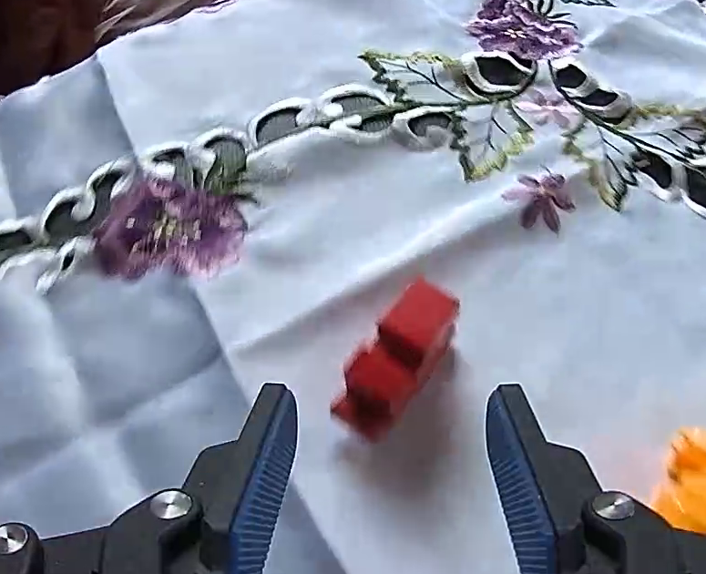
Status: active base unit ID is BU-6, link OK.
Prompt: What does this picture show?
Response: It shows a gripper with two open jaws above a flower-embroidered white cloth that has a small red object on it.

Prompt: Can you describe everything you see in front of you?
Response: I see a white cloth with embroidered purple flowers, green leaves and cut-out loops, and a small red block-like object resting on it. The two jaws of my gripper are at the bottom of the view, on either side. Part of an orange object shows at the right edge, and something dark reddish-brown is in the top left corner.

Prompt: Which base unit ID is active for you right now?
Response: BU-6

Prompt: Looking at this photo, would you say the red block at (404, 350) is nearer to the camera than the white embroidered cloth at (129, 342)? Reply YES or NO.
Response: YES.

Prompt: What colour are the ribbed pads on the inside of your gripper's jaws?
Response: The ribbed pads are blue.

